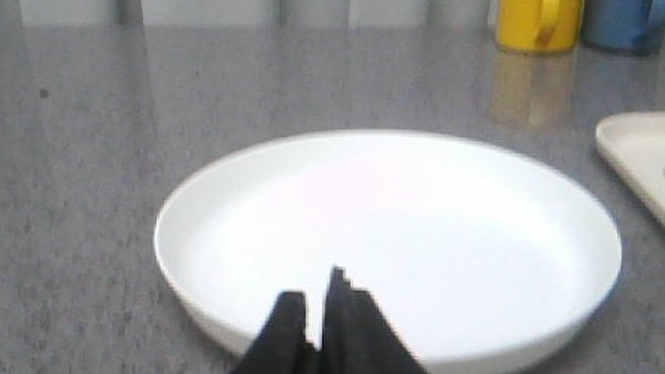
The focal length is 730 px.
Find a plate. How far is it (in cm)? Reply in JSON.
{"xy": [486, 257], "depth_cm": 31.2}
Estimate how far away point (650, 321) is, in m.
0.270
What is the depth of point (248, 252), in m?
0.316
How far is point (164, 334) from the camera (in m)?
0.263
